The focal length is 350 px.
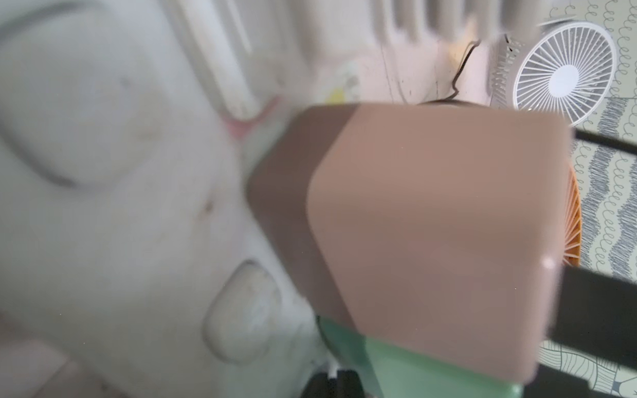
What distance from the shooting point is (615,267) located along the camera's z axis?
0.519 metres

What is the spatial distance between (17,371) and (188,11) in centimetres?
6.3

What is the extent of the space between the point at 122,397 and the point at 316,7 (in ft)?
0.276

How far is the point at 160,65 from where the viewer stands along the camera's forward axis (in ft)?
0.152

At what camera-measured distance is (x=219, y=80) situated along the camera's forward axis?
50 mm

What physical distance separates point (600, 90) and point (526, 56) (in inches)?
4.35

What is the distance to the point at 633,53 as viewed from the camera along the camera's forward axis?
48.4 cm

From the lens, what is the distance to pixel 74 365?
0.228 feet

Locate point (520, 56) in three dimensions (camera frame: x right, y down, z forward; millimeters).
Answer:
(231, -152, 381)

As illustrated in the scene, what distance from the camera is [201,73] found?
49 millimetres

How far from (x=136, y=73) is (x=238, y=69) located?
0.013 meters

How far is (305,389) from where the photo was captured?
85 mm

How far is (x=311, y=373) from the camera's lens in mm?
87

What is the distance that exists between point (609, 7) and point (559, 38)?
0.240 m

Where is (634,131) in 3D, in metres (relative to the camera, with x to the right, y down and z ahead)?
(0.476, -0.095, 0.492)

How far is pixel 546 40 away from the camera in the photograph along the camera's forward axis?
1.199 feet

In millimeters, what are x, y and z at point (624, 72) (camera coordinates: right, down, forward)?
(461, -178, 493)
